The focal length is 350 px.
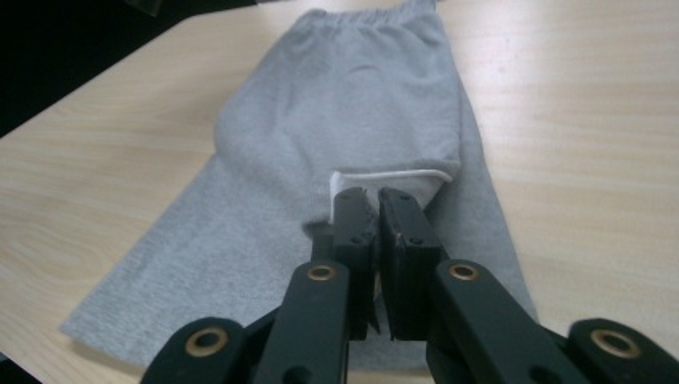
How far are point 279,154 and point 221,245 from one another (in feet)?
0.264

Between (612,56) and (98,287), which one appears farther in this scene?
(612,56)

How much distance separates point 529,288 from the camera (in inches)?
6.53

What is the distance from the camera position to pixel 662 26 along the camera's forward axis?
0.932 feet

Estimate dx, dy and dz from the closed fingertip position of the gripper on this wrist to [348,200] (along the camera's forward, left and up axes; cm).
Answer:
(-0.5, 0.6, 0.6)

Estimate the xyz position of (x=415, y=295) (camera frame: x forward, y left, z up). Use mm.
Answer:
(78, -17, -23)

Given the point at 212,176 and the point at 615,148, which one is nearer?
the point at 615,148

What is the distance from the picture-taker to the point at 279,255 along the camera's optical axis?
0.213 meters

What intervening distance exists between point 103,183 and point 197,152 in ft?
0.328

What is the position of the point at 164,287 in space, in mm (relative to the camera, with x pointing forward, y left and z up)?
(223, 112, -61)

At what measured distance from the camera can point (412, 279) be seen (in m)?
0.077

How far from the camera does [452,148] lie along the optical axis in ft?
0.732

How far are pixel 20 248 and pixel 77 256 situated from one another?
2.98 inches

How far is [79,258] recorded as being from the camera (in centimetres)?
26.6

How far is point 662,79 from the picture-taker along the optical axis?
241 mm

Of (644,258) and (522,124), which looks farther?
(522,124)

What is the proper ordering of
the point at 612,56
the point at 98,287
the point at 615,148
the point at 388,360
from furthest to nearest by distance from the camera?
1. the point at 612,56
2. the point at 98,287
3. the point at 615,148
4. the point at 388,360

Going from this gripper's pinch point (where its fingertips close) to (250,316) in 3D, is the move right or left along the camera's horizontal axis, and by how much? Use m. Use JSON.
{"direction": "left", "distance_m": 0.057}

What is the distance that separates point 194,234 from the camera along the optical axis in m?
0.250

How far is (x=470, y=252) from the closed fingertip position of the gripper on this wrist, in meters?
0.093

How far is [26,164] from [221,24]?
37.5 centimetres

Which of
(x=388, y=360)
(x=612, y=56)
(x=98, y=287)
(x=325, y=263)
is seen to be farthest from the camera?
(x=612, y=56)

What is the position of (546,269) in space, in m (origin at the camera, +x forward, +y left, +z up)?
(0.170, -0.103, -0.038)

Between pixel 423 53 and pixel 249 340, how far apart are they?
31.4 cm

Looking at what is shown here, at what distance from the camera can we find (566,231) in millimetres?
182

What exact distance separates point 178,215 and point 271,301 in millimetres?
123

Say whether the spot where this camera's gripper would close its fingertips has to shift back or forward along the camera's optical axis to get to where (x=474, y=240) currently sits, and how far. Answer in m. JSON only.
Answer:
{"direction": "forward", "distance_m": 0.072}
